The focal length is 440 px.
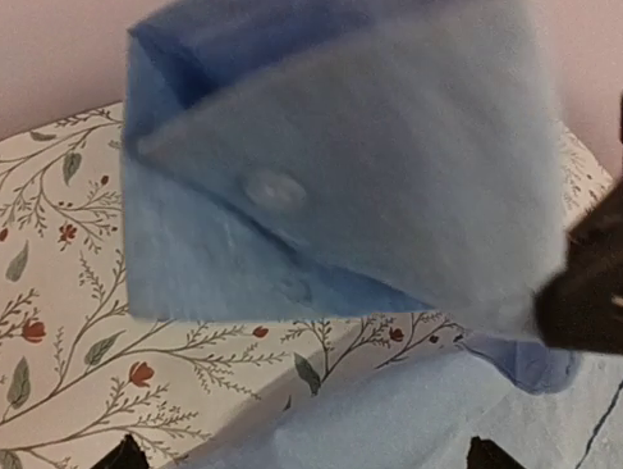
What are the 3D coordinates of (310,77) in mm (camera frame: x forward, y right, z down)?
(70, 0, -26)

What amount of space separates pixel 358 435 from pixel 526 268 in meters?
0.209

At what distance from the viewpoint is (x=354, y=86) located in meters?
0.069

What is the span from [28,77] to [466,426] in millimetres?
422

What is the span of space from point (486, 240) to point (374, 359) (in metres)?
0.224

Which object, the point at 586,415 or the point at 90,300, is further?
the point at 586,415

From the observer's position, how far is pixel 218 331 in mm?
264

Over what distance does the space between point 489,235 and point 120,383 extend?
225 millimetres

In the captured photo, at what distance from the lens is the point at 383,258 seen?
0.289ft

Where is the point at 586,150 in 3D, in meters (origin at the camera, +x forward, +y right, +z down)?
(0.575, 0.425, -0.132)

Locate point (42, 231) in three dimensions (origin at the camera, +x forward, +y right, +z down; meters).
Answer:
(0.263, -0.186, -0.003)

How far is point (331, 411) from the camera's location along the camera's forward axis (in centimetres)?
25.4

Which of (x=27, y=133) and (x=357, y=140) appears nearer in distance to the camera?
(x=357, y=140)

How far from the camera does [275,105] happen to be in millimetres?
75

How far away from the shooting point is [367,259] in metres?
0.091

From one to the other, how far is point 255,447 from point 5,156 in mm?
286

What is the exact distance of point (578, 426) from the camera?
29.1 centimetres

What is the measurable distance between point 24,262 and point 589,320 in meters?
0.301

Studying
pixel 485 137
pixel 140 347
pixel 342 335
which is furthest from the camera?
pixel 342 335

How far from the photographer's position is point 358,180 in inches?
3.10

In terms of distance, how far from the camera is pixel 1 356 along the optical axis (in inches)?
8.24

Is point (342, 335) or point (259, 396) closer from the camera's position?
point (259, 396)

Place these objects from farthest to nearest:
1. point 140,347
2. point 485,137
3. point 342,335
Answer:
point 342,335
point 140,347
point 485,137
